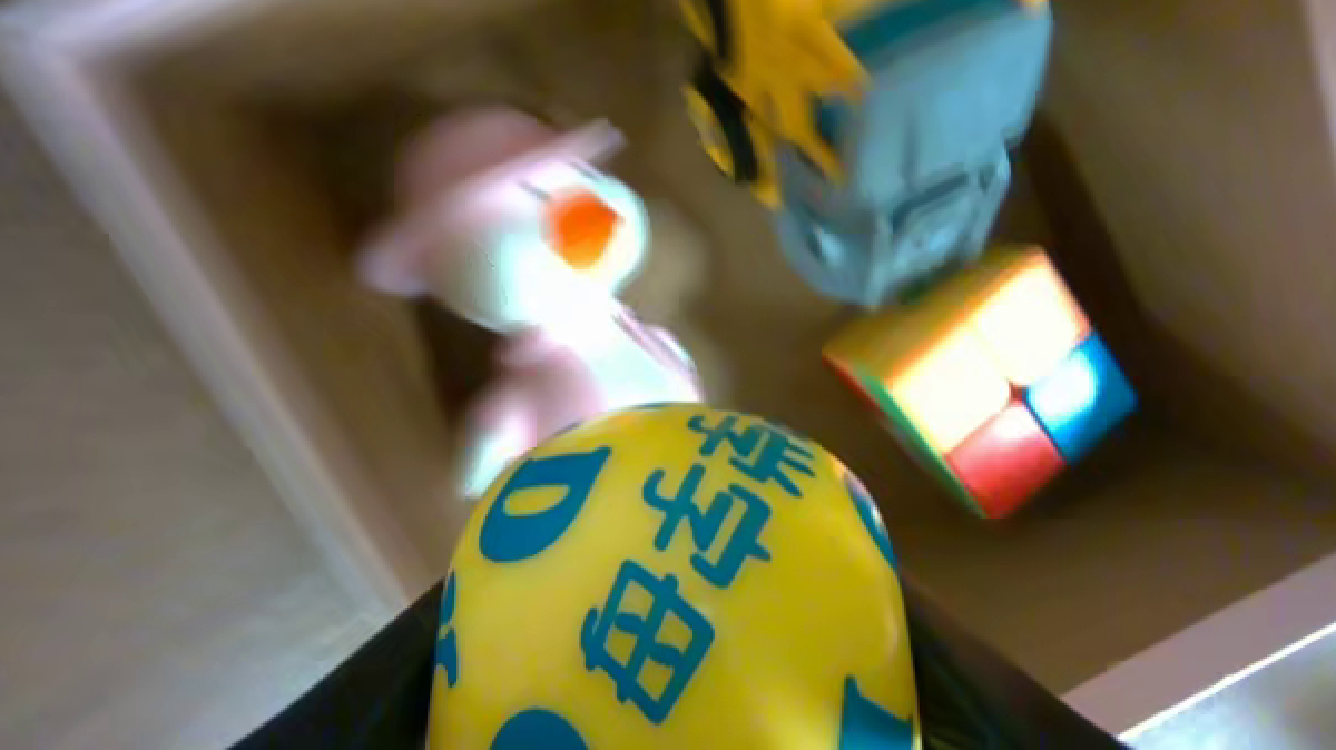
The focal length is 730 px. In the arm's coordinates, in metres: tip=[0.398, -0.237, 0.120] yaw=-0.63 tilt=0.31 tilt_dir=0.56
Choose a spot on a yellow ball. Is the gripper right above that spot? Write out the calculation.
Yellow ball: pixel (675, 617)
Where the gripper would land: (629, 394)
Error right in the image ≈ -0.003 m
Error up in the image ≈ 0.014 m, after correcting for the viewing angle (in raw pixels, the point is below the landing spot)
Image right, in the arm's axes = (cos(yaw), sin(yaw)) = (cos(-0.63), sin(-0.63)) = (0.808, -0.589)
Image up, in the arm's axes = (-sin(yaw), cos(yaw)) = (0.589, 0.808)
Move = error right × image right + error up × image up = -0.003 × (0.808, -0.589) + 0.014 × (0.589, 0.808) = (0.006, 0.013) m
New position = tip + move = (0.398, -0.237) + (0.006, 0.013) = (0.404, -0.224) m
Distance to move = √(0.006² + 0.013²) = 0.014 m
Lined up (within 0.02 m)? 0.014 < 0.02, so yes
